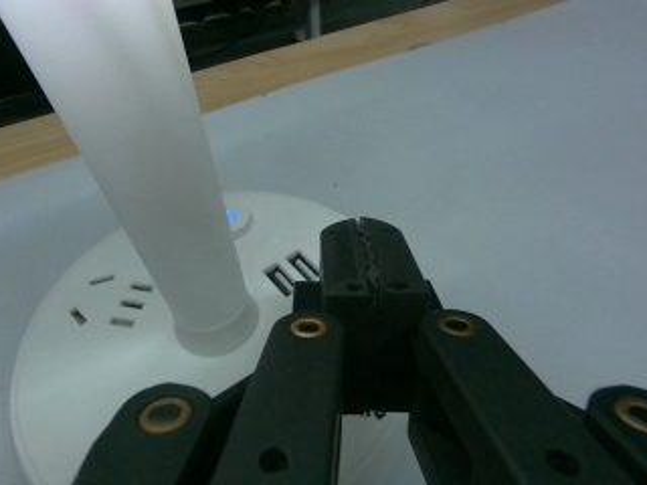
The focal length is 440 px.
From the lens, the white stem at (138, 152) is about 7.4 cm away.
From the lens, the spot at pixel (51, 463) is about 10.3 cm away.
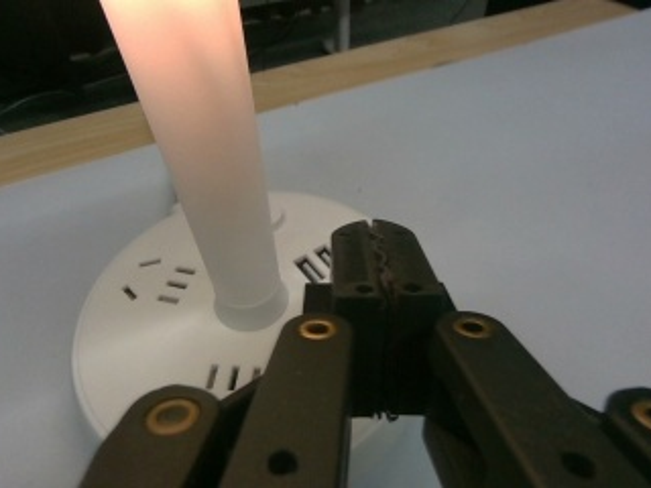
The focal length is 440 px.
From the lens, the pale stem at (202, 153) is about 9.4 cm away.
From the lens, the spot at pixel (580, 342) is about 16.7 cm away.
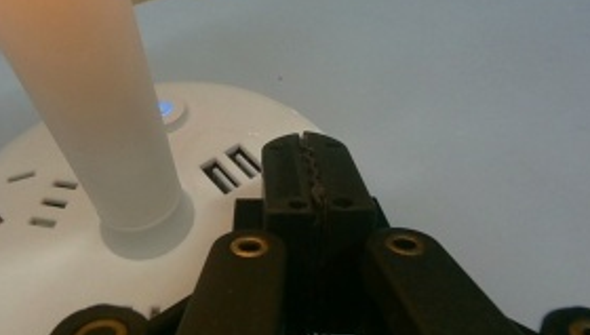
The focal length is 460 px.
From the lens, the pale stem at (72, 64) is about 7.0 cm away.
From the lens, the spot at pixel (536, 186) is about 16.6 cm away.
